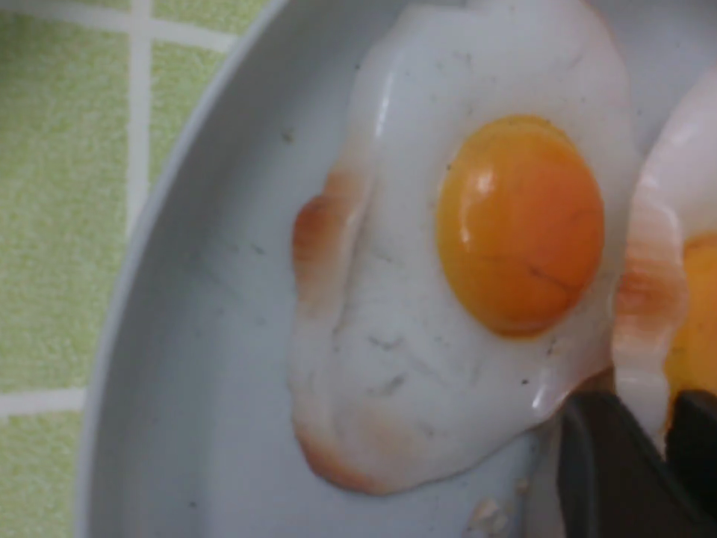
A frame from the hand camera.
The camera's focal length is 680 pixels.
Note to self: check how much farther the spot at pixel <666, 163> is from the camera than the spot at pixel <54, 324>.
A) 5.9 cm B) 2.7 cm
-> B
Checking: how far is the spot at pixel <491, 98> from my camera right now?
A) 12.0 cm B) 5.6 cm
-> A
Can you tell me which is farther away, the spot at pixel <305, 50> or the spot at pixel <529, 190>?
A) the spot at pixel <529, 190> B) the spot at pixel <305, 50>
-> A
